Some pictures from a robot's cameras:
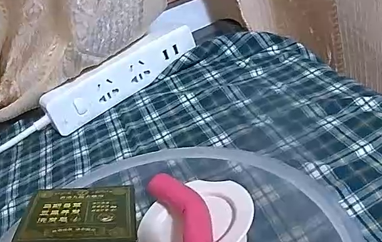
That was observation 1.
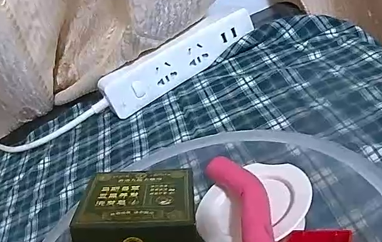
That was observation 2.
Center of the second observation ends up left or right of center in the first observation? Left
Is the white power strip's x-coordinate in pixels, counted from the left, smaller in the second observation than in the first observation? No
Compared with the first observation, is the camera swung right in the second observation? No
